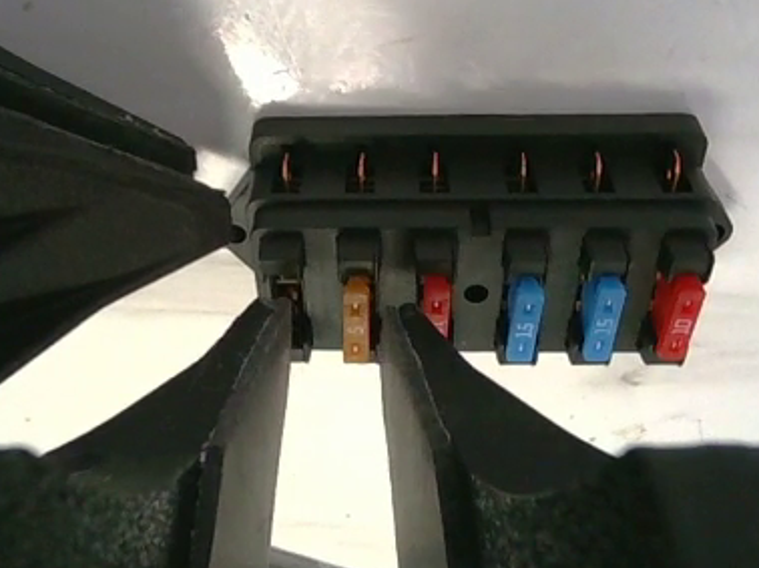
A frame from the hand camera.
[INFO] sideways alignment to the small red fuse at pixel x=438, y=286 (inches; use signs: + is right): 1
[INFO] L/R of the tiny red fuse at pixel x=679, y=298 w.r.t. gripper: right
